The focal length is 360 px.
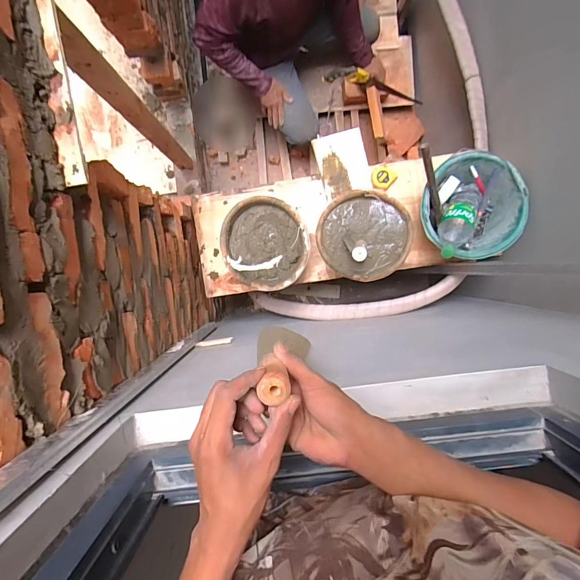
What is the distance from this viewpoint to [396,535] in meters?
0.31

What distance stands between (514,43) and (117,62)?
4.742 feet

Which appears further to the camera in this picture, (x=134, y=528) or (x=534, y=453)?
(x=534, y=453)

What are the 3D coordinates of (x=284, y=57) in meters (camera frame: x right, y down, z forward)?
(-0.020, -0.856, 1.325)

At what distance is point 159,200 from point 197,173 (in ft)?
1.73

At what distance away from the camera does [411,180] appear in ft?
3.67

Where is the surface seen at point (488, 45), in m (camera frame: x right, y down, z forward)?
(0.579, -0.715, 1.049)

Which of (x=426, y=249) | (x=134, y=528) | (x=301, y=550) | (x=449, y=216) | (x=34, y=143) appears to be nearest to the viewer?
(x=301, y=550)

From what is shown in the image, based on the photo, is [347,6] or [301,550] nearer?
[301,550]

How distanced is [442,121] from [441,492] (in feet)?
5.15

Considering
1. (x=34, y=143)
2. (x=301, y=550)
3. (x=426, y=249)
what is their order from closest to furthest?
(x=301, y=550) < (x=34, y=143) < (x=426, y=249)

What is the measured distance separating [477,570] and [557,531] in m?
0.13

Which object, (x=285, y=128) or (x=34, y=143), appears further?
(x=285, y=128)

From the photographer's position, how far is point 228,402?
0.30m

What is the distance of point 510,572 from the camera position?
0.740 feet

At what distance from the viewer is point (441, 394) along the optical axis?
562 mm

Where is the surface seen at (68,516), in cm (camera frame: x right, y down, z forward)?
(-24.6, 25.2, 39.8)

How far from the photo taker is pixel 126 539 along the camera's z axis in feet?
1.39

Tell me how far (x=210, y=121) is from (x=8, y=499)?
158.5 cm

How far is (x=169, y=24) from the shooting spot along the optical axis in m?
1.27

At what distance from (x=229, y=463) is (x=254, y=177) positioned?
157.9 centimetres

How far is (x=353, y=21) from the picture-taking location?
126.5cm

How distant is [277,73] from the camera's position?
52.05 inches
